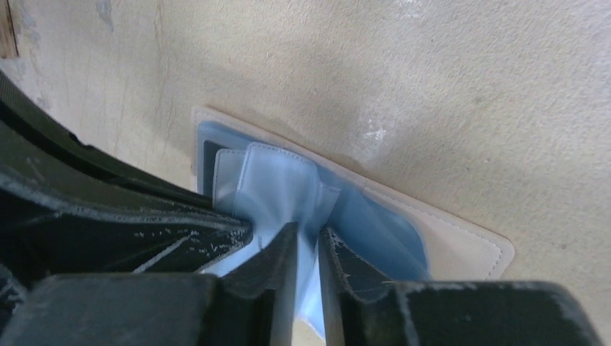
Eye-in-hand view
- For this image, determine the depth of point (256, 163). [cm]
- 15 centimeters
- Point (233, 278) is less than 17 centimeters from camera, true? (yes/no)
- Yes
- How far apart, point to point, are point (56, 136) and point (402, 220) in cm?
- 13 centimeters
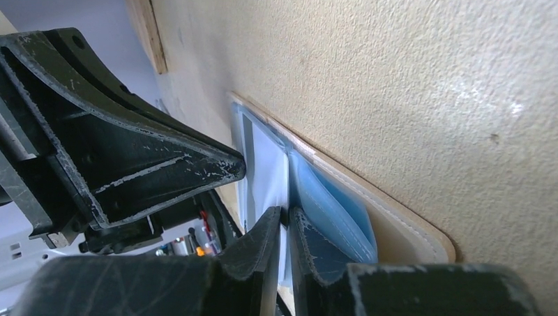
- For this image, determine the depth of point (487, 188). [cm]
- 6 centimeters
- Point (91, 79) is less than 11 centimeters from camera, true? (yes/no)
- No
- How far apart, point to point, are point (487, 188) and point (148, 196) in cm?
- 17 centimeters
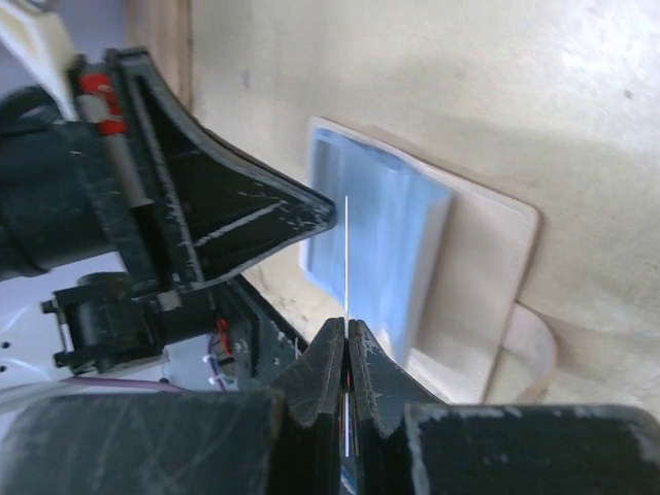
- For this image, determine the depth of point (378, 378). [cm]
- 9 centimeters
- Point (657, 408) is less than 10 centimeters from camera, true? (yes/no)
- No
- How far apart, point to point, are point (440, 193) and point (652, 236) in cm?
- 8 centimeters
